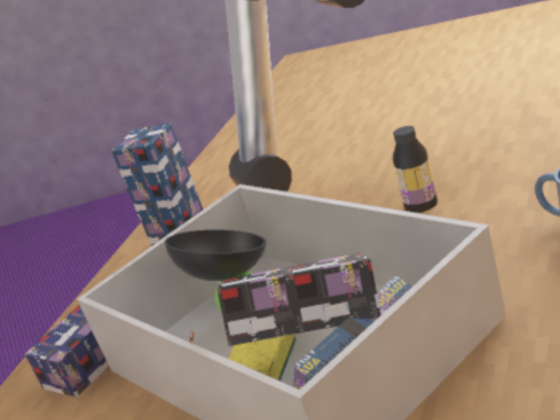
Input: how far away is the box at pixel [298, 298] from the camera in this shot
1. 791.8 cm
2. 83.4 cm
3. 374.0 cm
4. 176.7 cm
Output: 2
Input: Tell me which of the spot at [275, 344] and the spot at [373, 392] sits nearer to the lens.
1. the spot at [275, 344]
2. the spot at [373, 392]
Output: 2
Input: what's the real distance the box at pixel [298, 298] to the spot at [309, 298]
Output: 1.1 cm
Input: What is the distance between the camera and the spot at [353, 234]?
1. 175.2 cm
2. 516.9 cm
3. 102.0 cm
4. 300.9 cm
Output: 3
